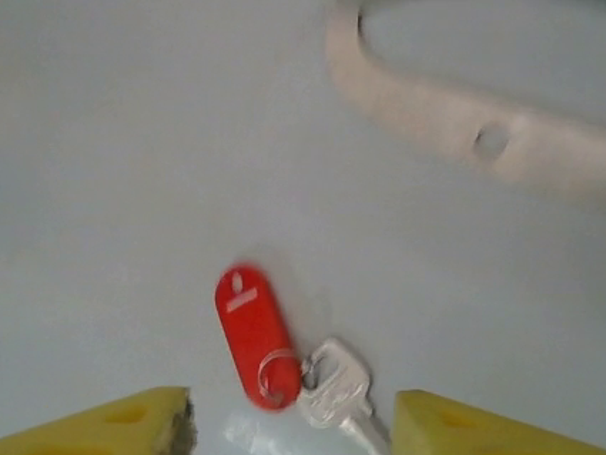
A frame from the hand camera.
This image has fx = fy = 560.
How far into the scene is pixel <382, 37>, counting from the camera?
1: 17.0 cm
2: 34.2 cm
1
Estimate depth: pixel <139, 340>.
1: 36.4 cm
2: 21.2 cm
2
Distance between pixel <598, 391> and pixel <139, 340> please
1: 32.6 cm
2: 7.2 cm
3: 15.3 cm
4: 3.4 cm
3
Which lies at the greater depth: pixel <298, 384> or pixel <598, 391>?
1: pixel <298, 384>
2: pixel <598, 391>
1
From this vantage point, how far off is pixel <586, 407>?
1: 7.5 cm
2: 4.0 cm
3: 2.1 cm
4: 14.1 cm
4
